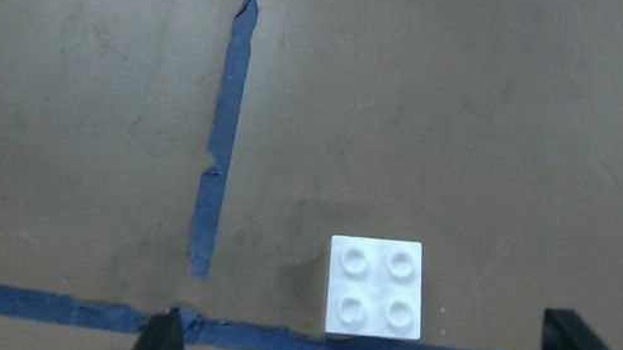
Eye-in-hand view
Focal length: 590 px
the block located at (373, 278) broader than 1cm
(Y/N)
Y
